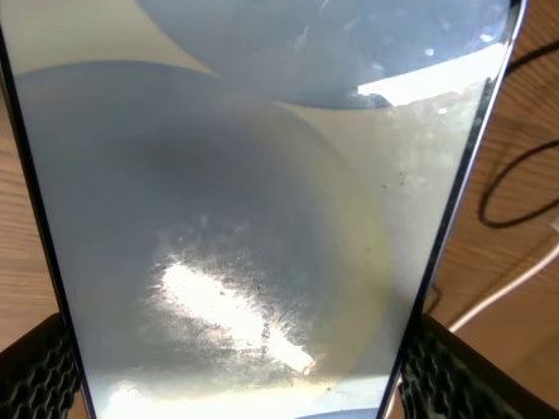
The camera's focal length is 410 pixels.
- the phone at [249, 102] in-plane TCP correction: Right by 0cm, up by 6cm
